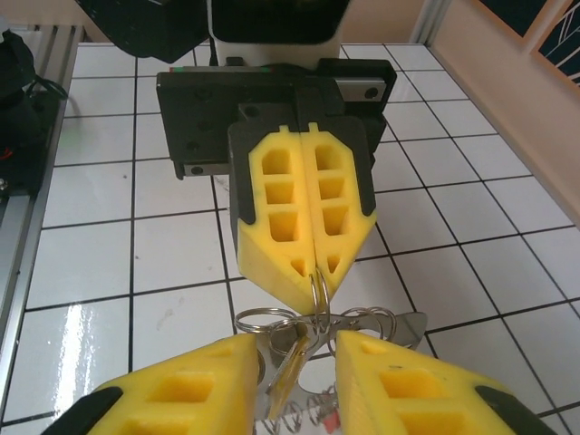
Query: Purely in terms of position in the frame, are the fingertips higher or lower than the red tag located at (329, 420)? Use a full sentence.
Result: In the frame, the fingertips appear higher than the red tag located at (329, 420).
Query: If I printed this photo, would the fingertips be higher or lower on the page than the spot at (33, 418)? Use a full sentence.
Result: In the photo, the fingertips appear higher than the spot at (33, 418).
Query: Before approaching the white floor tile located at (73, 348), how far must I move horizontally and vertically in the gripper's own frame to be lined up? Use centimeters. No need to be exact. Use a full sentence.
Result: Aligning the claw with the white floor tile located at (73, 348) in the end effector's frame takes 21 cm left and 18 cm down.
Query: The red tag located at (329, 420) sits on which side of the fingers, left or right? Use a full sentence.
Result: In the photo, the red tag located at (329, 420) is found to the right of the gripper.
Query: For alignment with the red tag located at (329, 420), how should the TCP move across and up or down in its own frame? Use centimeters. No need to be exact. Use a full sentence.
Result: To line the gripper up with the red tag located at (329, 420) in its own frame, it should move 3 cm right and 23 cm down.
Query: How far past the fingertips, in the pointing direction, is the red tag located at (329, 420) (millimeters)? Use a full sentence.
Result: The remaining forward travel before the fingers are even with the red tag located at (329, 420) is 138 mm.
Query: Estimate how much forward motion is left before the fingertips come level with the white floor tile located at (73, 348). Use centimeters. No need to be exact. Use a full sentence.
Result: Moving straight along its axis, the tool tip reaches the level of the white floor tile located at (73, 348) after 18 cm.
